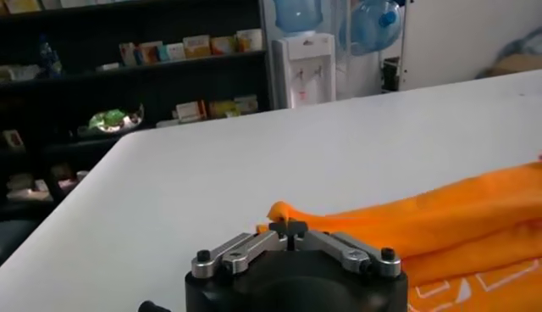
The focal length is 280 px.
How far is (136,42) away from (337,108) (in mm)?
1571

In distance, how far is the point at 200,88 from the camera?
6.061 feet

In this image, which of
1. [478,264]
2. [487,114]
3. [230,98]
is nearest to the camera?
[478,264]

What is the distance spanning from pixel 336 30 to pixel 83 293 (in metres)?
1.732

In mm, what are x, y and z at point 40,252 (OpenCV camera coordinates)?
(-262, 105, 310)

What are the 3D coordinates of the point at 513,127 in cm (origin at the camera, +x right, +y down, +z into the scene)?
(39.3, -5.1, 45.0)

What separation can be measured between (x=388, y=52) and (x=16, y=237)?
2618 millimetres

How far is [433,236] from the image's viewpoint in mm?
252

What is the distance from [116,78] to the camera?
69.00 inches

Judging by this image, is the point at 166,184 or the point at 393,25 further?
the point at 393,25

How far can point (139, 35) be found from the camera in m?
1.685

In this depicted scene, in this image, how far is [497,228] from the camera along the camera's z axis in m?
0.235

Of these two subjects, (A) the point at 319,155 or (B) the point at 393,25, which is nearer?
(A) the point at 319,155

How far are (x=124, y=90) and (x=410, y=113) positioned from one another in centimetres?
178.1

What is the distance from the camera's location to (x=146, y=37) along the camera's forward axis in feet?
5.570

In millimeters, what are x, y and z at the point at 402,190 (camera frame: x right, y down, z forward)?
(157, 38, 337)

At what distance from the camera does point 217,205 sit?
35.3 centimetres

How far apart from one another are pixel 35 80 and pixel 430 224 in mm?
1959

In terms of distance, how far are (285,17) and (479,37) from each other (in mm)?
1537

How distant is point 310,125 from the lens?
0.561 m

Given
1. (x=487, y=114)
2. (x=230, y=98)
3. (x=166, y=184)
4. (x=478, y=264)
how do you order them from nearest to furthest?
(x=478, y=264)
(x=166, y=184)
(x=487, y=114)
(x=230, y=98)

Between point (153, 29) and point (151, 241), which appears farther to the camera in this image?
point (153, 29)

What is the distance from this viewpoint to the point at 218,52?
5.539ft
